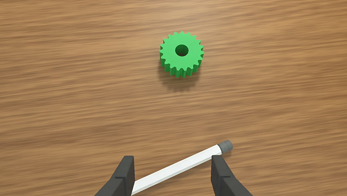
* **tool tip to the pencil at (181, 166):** 72 mm
